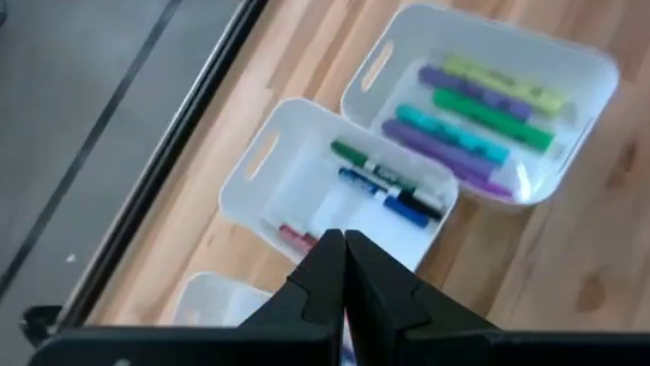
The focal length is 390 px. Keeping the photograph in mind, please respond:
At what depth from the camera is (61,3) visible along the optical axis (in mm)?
2262

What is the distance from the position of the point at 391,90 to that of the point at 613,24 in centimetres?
22.5

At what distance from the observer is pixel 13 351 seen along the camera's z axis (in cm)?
161.1

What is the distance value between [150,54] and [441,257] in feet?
6.42

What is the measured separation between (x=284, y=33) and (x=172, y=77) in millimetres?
1489

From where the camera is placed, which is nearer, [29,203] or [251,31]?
[251,31]

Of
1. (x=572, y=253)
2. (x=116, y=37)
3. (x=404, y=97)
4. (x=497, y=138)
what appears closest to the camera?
(x=572, y=253)

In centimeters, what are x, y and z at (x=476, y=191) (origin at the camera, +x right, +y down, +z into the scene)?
(13.9, 0.8, 36.0)

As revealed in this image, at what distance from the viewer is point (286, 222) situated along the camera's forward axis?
42.9 cm

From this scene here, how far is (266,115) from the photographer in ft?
1.60

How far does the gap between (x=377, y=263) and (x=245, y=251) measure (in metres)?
0.38

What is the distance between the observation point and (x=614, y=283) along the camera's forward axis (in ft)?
1.08

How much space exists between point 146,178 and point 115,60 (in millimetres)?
1823

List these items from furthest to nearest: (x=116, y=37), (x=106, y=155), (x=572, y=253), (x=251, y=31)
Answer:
1. (x=116, y=37)
2. (x=106, y=155)
3. (x=251, y=31)
4. (x=572, y=253)

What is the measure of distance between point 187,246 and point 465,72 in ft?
1.22

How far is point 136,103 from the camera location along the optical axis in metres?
1.84

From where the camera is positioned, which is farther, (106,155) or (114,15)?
(114,15)

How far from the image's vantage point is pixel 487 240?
0.37 m

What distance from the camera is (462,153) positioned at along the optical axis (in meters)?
0.38

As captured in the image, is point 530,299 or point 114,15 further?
point 114,15

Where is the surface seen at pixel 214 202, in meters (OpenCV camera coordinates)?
(-0.137, 0.024, 0.475)

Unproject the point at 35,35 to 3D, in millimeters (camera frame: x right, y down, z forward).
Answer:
(-1733, -882, 2248)

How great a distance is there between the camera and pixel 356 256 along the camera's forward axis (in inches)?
3.45
